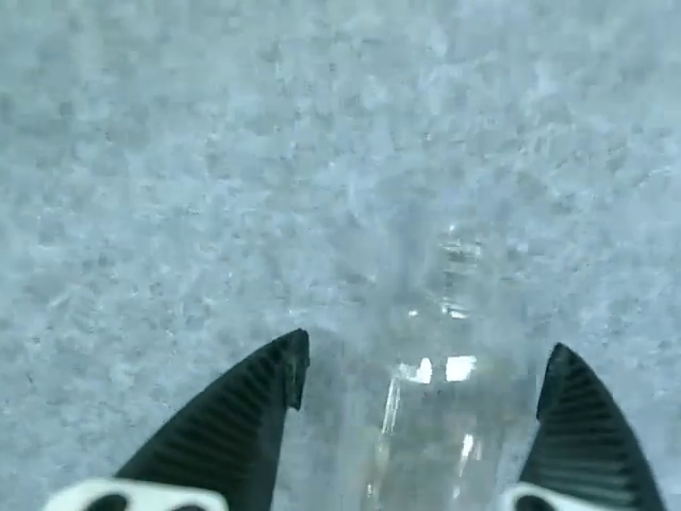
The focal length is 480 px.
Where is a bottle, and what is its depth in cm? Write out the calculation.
Location: (448, 404)
Opposite edges: (389, 363), (528, 408)
Size in the image = sqrt((528 - 389)**2 + (408 - 363)**2) = 146 px
Actual size ~ 4.2 cm
Distance from the camera = focal length * actual size / size in the image = 480 * 4.2 / 146 = 13.8 cm
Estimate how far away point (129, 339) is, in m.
0.134
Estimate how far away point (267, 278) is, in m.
0.124
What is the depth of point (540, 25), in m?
0.101
